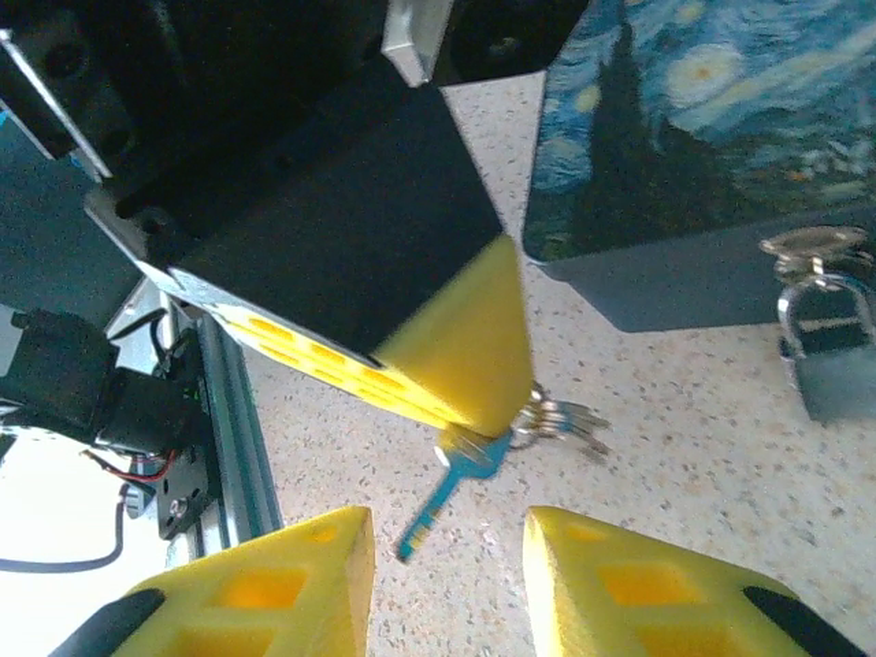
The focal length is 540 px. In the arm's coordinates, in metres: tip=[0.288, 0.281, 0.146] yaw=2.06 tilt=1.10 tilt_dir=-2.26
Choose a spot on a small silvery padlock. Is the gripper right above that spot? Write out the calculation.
Small silvery padlock: at (831, 359)
Spot straight below the gripper: (681, 581)
Error right in the image ≈ 0.064 m
Error up in the image ≈ 0.057 m
Image right, in the arm's axes = (cos(yaw), sin(yaw)) = (cos(2.06), sin(2.06)) = (-0.470, 0.883)
Image up, in the arm's axes = (-sin(yaw), cos(yaw)) = (-0.883, -0.470)
Move = error right × image right + error up × image up = 0.064 × (-0.470, 0.883) + 0.057 × (-0.883, -0.470) = (-0.080, 0.030) m
Goal = tip + move = (0.288, 0.281) + (-0.080, 0.030) = (0.208, 0.311) m
Distance to move = √((-0.080)² + 0.030²) = 0.085 m
Lined up (within 0.02 m)? 0.085 ≥ 0.02, so no
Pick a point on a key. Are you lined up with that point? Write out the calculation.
Key: at (470, 455)
Spot straight below the gripper: (681, 581)
Error right in the image ≈ -0.003 m
Error up in the image ≈ 0.016 m
Image right, in the arm's axes = (cos(yaw), sin(yaw)) = (cos(2.06), sin(2.06)) = (-0.470, 0.883)
Image up, in the arm's axes = (-sin(yaw), cos(yaw)) = (-0.883, -0.470)
Move = error right × image right + error up × image up = -0.003 × (-0.470, 0.883) + 0.016 × (-0.883, -0.470) = (-0.013, -0.010) m
Goal = tip + move = (0.288, 0.281) + (-0.013, -0.010) = (0.275, 0.271) m
Distance to move = √((-0.013)² + (-0.010)²) = 0.016 m
Lined up (within 0.02 m)? 0.016 < 0.02, so yes
